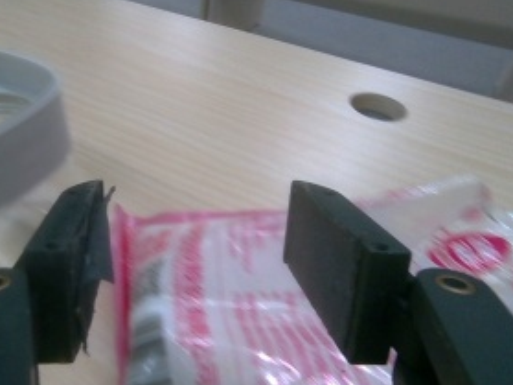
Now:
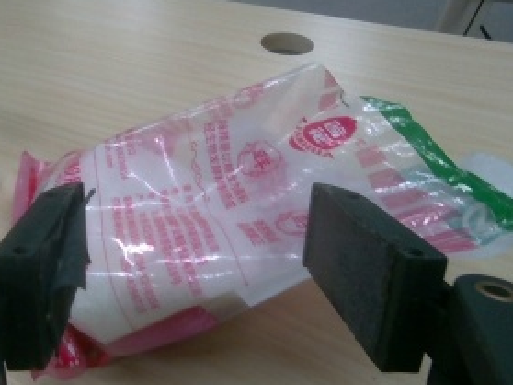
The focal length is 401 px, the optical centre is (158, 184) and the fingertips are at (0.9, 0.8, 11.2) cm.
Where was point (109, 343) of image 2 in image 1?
out of view
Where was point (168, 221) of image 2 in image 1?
[300, 334]
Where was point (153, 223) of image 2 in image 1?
[284, 334]
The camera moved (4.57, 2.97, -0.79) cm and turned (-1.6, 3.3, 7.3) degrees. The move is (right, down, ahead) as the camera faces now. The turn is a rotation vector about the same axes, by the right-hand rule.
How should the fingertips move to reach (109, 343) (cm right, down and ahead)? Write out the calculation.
In image 1: out of view, so can't triangulate
Depth by eye ≈ 14.7 cm
Right of the camera = (x - centre x) · depth / focal length = (109 - 158) · 14.7 / 401 = -1.8 cm
Down from the camera = (y - centre y) · depth / focal length = (343 - 184) · 14.7 / 401 = 5.8 cm
From the fingertips = (right, down, depth) - fingertips = (-1.8, 5.8, 14.7) - (0.9, 0.8, 11.2) = (-2.7, 5.0, 3.5) cm
Would the fingertips close on that exact spot? no
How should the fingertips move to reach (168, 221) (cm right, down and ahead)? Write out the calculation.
In image 1: (300, 334)
Lens distortion: small
With the camera's turn undone = (300, 334) rotated by (1.6, -3.3, -7.3) degrees = (290, 301)
Shift in x = 290 - 168 = 122 px
Pixels from centre = 290 - 158 = 132 px
Depth = (focal length · move right - pixels from centre · move ahead) / shift = (401 · 4.57 - 132 · (-0.79)) / 122 = (1832.57 - (-104.28)) / 122 = 1936.85 / 122 = 15.9 cm
Right of the camera = (x - centre x) · depth / focal length = (168 - 158) · 15.9 / 401 = 0.4 cm
Down from the camera = (y - centre y) · depth / focal length = (221 - 184) · 15.9 / 401 = 1.5 cm
From the fingertips = (right, down, depth) - fingertips = (0.4, 1.5, 15.9) - (0.9, 0.8, 11.2) = (-0.5, 0.7, 4.7) cm
Would the fingertips close on that exact spot? no
